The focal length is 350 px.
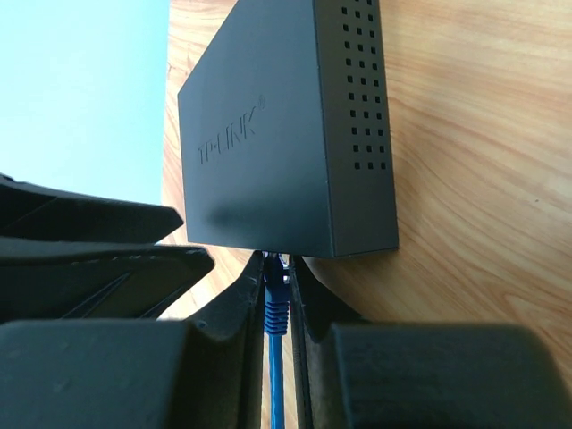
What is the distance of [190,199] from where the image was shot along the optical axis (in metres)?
0.212

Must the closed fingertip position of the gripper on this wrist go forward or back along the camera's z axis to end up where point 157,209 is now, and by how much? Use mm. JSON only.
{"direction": "forward", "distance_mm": 43}

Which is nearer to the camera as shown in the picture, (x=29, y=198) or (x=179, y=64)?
(x=29, y=198)

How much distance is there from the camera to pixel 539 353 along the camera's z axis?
3.2 centimetres

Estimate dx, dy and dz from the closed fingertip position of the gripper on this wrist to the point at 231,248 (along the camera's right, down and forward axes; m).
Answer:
(-0.033, 0.004, 0.082)

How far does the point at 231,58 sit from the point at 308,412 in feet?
0.425

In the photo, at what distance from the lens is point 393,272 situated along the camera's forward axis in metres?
0.106

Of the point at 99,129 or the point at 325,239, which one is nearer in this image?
the point at 325,239

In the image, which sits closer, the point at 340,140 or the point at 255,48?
the point at 340,140

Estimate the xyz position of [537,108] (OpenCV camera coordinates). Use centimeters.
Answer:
(5.2, -2.1, 7.0)

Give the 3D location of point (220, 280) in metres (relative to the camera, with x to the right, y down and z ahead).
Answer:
(-0.045, 0.049, 0.253)

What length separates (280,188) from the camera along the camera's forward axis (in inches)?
4.45

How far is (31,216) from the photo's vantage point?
160 millimetres

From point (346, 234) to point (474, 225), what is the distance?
0.031 meters

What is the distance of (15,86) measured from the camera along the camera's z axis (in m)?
0.359

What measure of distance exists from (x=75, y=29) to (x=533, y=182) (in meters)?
0.433

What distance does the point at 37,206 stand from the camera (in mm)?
161

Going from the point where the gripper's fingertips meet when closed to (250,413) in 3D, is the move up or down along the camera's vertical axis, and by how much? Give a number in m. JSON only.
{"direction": "down", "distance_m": 0.024}

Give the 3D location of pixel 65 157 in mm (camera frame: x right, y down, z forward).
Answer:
(-260, -66, 412)

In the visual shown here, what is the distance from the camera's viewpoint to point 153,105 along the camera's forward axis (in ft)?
1.381

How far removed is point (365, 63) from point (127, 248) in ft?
0.358

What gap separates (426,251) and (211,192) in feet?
0.373

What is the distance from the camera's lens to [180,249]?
0.150 meters

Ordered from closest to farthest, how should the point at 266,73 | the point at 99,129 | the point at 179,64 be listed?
1. the point at 266,73
2. the point at 179,64
3. the point at 99,129

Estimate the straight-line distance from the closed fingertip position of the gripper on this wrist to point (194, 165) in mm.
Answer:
86

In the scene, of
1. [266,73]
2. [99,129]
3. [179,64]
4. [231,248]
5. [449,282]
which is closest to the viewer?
[449,282]

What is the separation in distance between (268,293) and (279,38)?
0.091m
